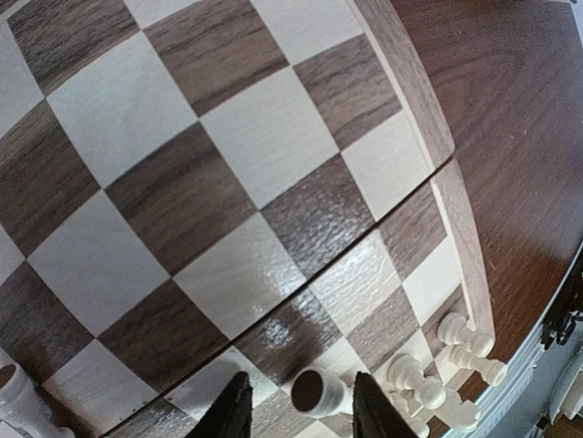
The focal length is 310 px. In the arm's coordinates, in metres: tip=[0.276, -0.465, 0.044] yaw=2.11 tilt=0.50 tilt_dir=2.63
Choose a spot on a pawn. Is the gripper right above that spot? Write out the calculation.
Pawn: at (454, 332)
Where the gripper would land: (303, 387)
Error right in the picture ≈ 0.079 m
Error up in the picture ≈ -0.003 m
Picture right, in the arm's axes = (cos(yaw), sin(yaw)) = (cos(2.11), sin(2.11)) = (-0.513, 0.858)
Picture up, in the arm's axes = (-sin(yaw), cos(yaw)) = (-0.858, -0.513)
Move = error right × picture right + error up × picture up = 0.079 × (-0.513, 0.858) + (-0.003) × (-0.858, -0.513) = (-0.038, 0.069) m
Target = tip + move = (0.276, -0.465) + (-0.038, 0.069) = (0.238, -0.396) m
Distance to move = √((-0.038)² + 0.069²) = 0.079 m
Lined up (within 0.02 m)? 0.079 ≥ 0.02, so no
